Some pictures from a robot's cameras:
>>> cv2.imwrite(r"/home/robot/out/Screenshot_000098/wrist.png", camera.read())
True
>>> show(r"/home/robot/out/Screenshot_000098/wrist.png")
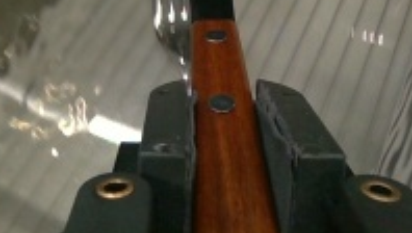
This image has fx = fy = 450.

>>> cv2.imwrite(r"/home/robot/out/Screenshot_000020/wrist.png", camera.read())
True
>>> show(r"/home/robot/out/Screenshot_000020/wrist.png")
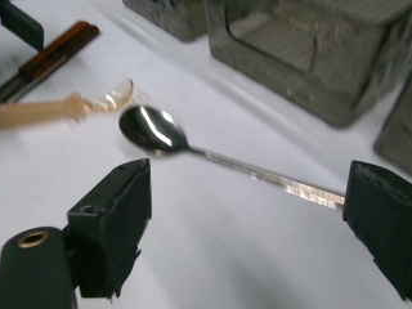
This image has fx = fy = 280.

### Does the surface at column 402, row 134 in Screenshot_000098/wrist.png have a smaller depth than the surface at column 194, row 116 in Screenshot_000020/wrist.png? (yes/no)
Yes.

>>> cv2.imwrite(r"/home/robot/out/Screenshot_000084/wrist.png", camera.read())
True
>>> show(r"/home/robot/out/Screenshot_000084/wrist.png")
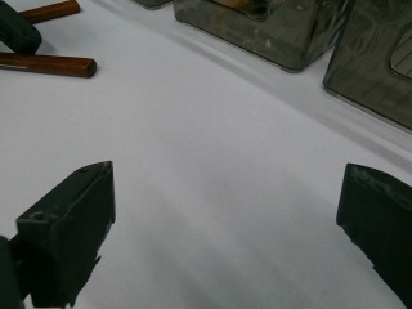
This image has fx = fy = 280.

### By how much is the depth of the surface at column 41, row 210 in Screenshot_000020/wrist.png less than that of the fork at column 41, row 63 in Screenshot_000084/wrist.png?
0.041 m.

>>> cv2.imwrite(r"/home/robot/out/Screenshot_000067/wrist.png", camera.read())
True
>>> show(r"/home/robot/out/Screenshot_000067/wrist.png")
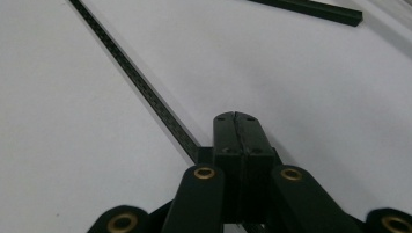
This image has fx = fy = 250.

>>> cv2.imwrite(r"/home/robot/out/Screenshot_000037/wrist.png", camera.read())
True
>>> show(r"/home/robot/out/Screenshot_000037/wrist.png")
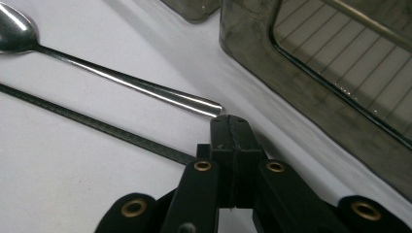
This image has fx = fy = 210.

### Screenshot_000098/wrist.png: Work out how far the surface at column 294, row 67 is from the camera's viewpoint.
0.211 m.

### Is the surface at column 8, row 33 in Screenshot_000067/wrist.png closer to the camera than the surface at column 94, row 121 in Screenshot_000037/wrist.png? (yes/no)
No.

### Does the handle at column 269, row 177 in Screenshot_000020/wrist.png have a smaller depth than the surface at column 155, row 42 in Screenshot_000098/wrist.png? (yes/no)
Yes.

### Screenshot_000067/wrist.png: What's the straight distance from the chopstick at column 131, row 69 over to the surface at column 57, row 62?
0.042 m.

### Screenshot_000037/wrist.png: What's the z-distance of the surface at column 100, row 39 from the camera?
0.140 m.

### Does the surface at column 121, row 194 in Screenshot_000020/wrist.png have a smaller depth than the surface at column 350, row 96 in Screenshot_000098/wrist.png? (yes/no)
Yes.

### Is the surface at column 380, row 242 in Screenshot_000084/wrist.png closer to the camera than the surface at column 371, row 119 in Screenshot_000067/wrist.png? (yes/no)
Yes.

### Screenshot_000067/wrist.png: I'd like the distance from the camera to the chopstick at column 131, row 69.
0.131 m.

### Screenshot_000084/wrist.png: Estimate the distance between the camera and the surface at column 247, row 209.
0.145 m.

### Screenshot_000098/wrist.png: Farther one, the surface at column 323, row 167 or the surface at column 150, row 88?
The surface at column 150, row 88.

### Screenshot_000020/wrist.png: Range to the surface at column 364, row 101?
0.179 m.

